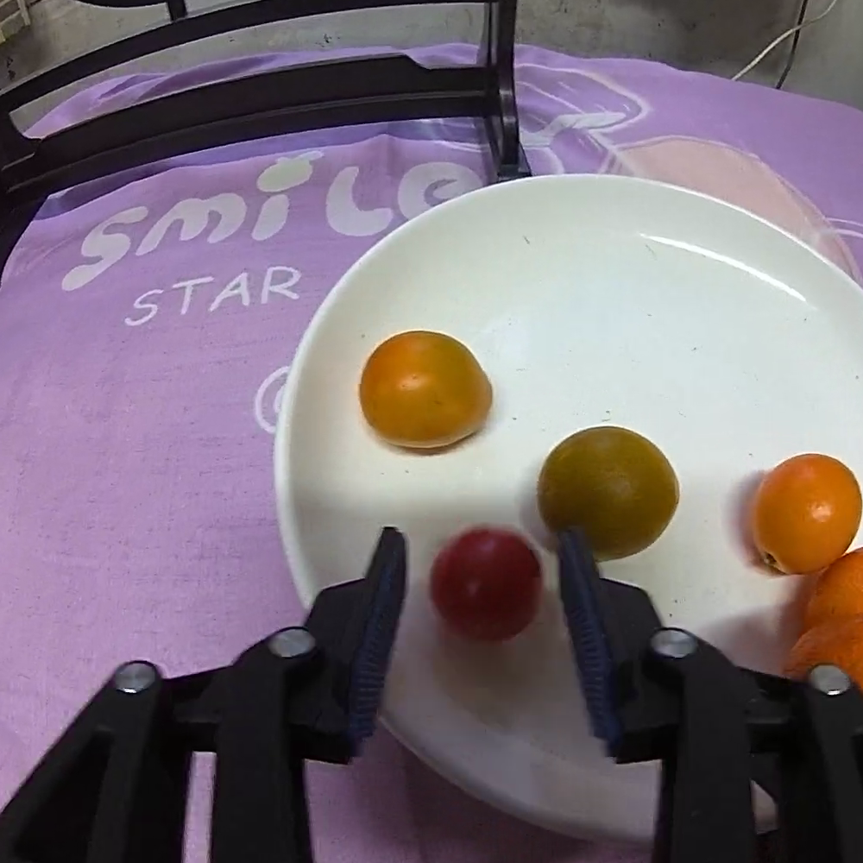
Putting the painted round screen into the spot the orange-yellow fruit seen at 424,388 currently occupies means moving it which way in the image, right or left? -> right
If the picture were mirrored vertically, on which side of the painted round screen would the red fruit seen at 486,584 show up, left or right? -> right
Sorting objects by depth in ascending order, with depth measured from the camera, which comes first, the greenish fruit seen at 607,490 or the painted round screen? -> the greenish fruit
